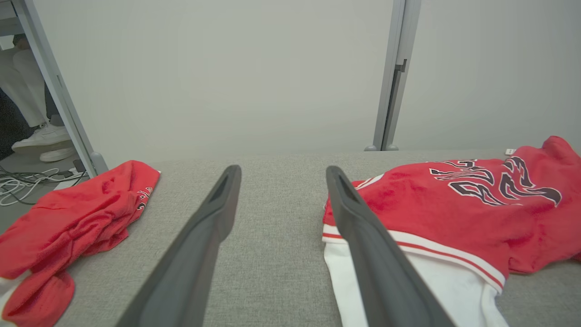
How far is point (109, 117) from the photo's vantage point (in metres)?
0.71

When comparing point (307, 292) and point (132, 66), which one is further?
point (132, 66)

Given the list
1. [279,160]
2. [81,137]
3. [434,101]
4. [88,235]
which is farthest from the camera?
[81,137]

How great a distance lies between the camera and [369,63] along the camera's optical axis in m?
0.62

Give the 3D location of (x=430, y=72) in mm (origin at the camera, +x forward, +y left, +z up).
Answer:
(623, -398, 243)

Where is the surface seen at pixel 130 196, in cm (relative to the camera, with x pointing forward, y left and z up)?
(27.7, 20.1, -4.8)

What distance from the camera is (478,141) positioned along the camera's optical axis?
0.72 metres

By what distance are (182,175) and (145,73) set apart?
444 mm

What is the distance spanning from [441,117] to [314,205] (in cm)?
62.2

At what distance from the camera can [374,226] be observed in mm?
72

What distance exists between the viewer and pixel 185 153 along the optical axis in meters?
0.77

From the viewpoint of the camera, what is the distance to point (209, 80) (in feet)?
2.13

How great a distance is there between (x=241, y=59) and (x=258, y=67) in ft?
0.17

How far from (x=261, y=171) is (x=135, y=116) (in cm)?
57.9

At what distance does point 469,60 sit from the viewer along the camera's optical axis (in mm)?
601

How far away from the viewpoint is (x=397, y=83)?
0.65 m

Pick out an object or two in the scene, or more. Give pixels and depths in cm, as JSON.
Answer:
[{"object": "red garment", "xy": [77, 218], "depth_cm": 22.8}]

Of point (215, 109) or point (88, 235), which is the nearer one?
point (88, 235)
